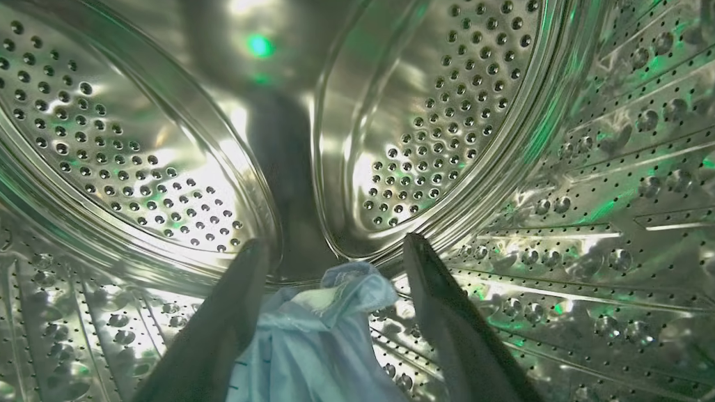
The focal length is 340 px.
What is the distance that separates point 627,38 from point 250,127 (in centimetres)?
29.5

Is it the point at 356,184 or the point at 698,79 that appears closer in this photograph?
the point at 698,79

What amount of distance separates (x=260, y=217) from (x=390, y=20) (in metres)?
0.220

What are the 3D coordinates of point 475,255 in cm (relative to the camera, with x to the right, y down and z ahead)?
(11.1, 5.1, 33.1)

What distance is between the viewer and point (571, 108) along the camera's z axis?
0.956ft

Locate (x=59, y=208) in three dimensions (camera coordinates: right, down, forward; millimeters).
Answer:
(-291, 8, 317)

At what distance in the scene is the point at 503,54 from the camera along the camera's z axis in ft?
0.996

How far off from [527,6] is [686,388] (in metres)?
0.284

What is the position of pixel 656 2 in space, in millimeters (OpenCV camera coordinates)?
(196, -130, 216)

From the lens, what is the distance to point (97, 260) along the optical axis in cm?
32.4

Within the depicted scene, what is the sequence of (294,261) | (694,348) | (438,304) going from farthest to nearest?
(294,261)
(694,348)
(438,304)

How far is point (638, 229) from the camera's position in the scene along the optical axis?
0.220 meters

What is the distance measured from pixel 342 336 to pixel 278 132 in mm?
174

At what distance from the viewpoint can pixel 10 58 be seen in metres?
0.252

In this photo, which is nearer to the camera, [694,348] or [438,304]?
[438,304]

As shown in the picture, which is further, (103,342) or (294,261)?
(294,261)

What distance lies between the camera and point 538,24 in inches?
11.50

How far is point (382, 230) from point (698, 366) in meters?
0.260

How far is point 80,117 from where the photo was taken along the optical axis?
0.938ft

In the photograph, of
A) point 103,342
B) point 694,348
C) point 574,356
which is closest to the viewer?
point 694,348

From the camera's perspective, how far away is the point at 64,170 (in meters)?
0.307

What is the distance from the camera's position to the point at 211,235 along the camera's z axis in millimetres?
373
